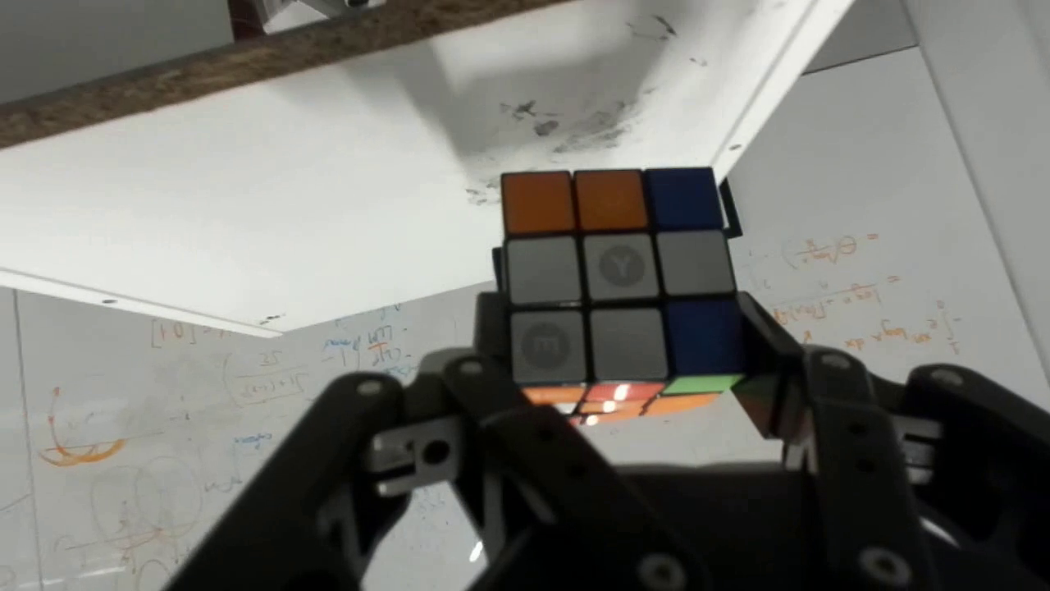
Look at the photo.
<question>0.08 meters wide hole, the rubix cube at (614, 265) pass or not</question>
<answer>Yes.</answer>
